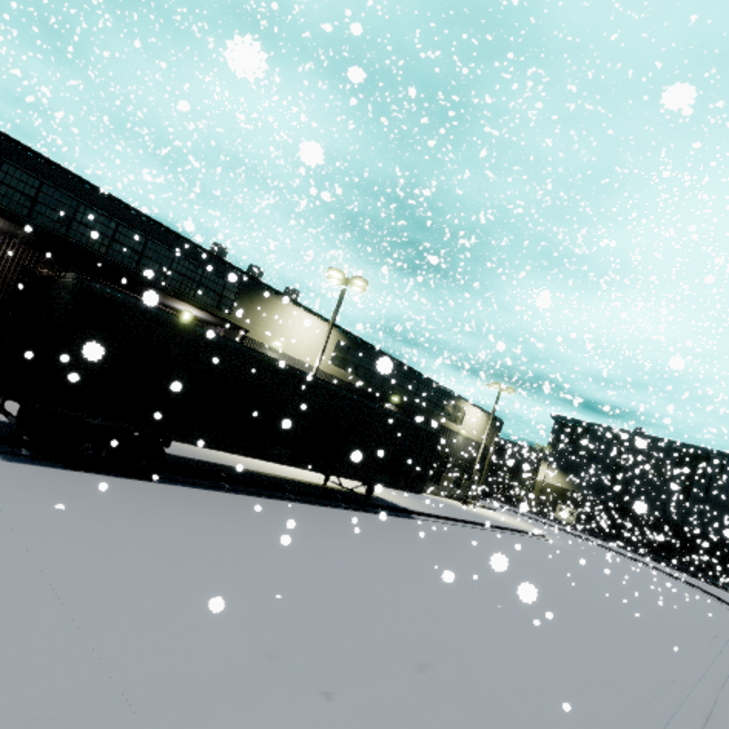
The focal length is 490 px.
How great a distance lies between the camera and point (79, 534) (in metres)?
7.04

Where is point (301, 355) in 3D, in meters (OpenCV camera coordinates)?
(-3.40, -0.41, 26.67)

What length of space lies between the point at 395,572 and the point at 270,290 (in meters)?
16.9

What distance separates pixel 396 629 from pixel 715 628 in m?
18.7

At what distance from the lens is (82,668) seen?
13.5ft

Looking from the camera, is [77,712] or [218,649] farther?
[218,649]

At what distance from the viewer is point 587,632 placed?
11356mm

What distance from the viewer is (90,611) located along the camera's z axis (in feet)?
16.6

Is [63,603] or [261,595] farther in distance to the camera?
[261,595]

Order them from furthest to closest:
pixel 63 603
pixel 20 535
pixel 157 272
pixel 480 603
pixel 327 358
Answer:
pixel 327 358
pixel 157 272
pixel 480 603
pixel 20 535
pixel 63 603

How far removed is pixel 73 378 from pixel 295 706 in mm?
7132

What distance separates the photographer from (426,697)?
18.5 ft

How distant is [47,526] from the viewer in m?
6.94

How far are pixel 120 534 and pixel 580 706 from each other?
7297mm

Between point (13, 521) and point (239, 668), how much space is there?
4.07 m

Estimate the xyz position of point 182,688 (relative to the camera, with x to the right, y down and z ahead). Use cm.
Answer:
(-162, 290, 429)

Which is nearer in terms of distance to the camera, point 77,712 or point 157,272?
point 77,712

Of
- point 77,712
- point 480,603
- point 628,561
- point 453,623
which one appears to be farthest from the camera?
point 628,561

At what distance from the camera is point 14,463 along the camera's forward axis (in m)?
9.48

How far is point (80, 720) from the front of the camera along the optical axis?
3.55 m

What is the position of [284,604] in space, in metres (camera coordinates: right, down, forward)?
(-1.15, 3.48, 6.96)

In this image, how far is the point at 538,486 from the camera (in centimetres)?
7682

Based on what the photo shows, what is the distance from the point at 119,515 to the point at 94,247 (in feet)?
45.5
